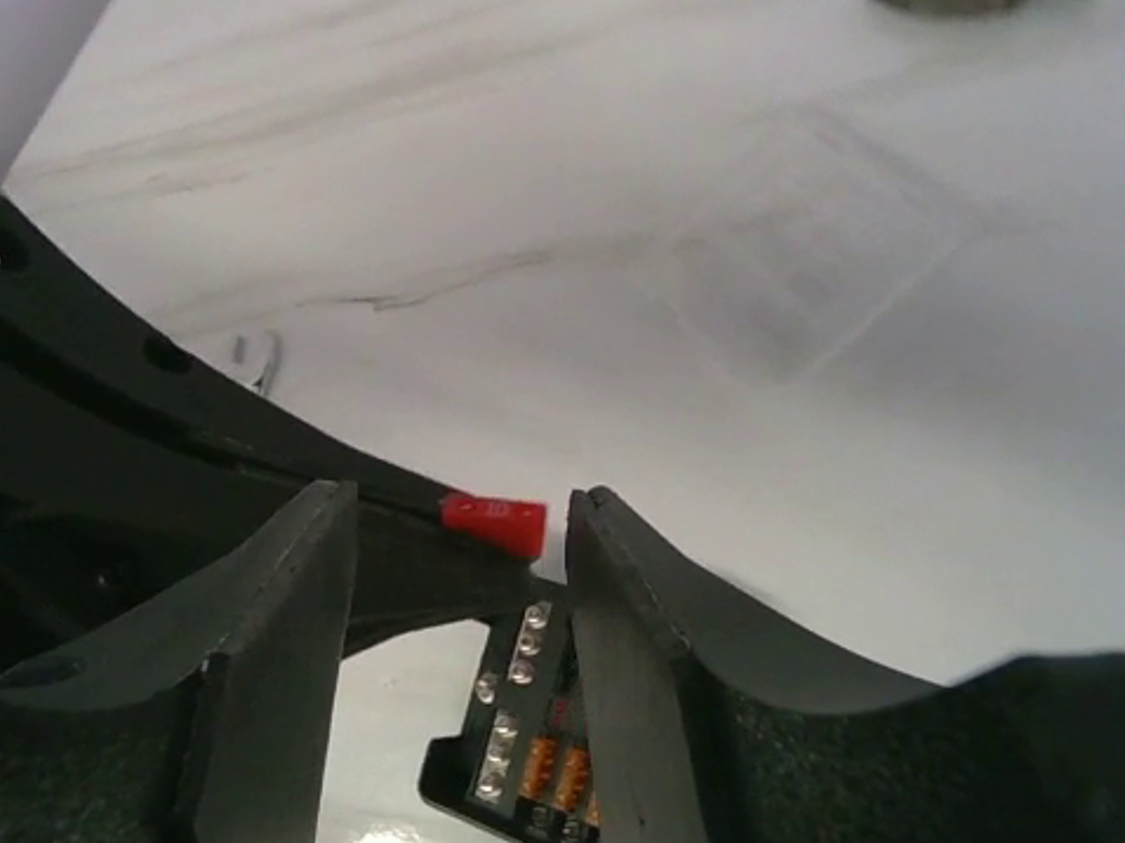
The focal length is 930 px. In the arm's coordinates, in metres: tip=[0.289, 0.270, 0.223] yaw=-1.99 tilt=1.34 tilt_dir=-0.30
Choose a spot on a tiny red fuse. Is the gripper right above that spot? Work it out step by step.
Tiny red fuse: pixel (509, 526)
Spot straight below the gripper: (511, 543)
Offset right in the image ≈ 0.000 m
Offset up in the image ≈ 0.002 m
Image right, in the arm's axes = (cos(yaw), sin(yaw)) = (cos(-1.99), sin(-1.99)) = (-0.407, -0.913)
Image up, in the arm's axes = (-sin(yaw), cos(yaw)) = (0.913, -0.407)
Move = offset right × image right + offset up × image up = 0.000 × (-0.407, -0.913) + 0.002 × (0.913, -0.407) = (0.002, -0.001) m
Goal = tip + move = (0.289, 0.270) + (0.002, -0.001) = (0.291, 0.269) m
Length of the move = √(0.002² + (-0.001)²) = 0.002 m
Lined up (within 0.02 m)? 0.002 < 0.02, so yes
